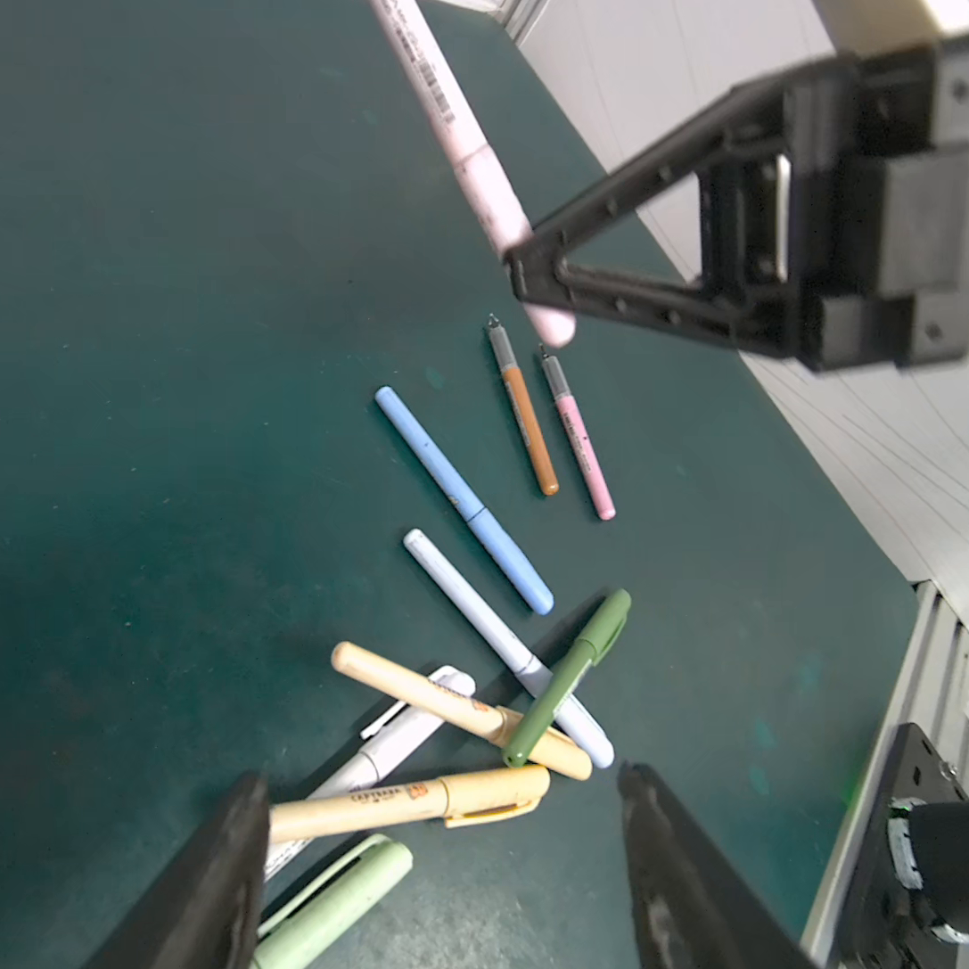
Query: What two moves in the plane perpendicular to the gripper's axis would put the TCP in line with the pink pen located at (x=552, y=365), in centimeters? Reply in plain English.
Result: The in-plane displacement from the gripper axis to the pink pen located at (x=552, y=365) amounts to 8.0 centimeters to the right and 3.9 centimeters down.
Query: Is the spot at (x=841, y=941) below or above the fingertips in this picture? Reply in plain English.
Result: The spot at (x=841, y=941) appears below the fingertips in the picture.
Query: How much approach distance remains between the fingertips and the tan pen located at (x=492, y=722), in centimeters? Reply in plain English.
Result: The approach-axis offset between the TCP and the tan pen located at (x=492, y=722) is 11.5 centimeters.
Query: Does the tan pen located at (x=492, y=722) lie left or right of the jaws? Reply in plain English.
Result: Horizontally, the tan pen located at (x=492, y=722) is offset from the gripper to the right.
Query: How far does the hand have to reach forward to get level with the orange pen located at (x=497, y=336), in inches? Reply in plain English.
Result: Measured along the approach axis, the fingertips are short of the orange pen located at (x=497, y=336) by 12.8 inches.
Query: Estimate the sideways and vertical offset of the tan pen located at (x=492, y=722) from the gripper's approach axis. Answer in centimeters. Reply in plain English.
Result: The sideways and vertical offset from the gripper's axis to the tan pen located at (x=492, y=722) is 2.3 centimeters to the right and 11.1 centimeters down.
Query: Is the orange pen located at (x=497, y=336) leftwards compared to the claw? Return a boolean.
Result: false
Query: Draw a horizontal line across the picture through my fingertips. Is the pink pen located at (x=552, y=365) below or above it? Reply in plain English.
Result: In the picture, the pink pen located at (x=552, y=365) is above the fingertips.
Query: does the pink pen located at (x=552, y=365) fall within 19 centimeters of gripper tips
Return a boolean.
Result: false
